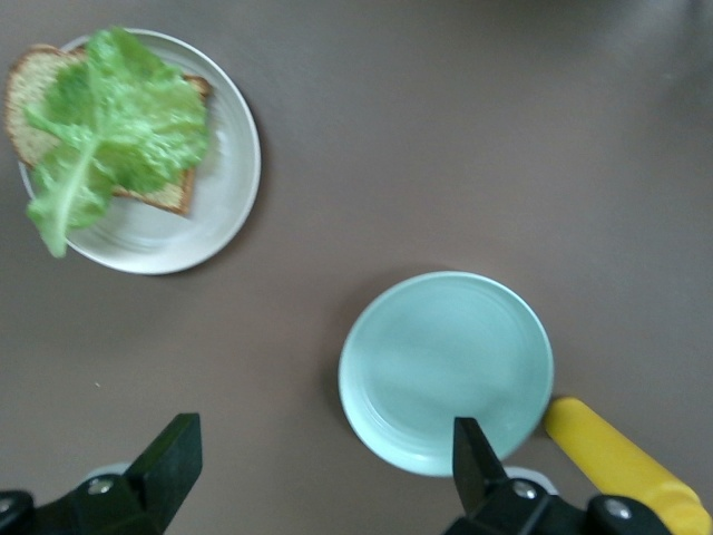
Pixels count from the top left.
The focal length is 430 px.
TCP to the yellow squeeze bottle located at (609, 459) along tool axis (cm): 17
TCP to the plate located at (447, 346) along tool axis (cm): 25
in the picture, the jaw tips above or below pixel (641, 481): above
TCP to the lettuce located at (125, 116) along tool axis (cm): 19
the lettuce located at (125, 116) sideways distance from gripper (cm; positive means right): -17
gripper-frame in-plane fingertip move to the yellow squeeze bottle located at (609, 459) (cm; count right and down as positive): [+21, +11]
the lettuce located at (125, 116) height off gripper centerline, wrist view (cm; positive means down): -16
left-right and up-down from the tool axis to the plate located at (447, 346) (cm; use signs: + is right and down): [+10, +4]
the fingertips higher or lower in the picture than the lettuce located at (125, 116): lower
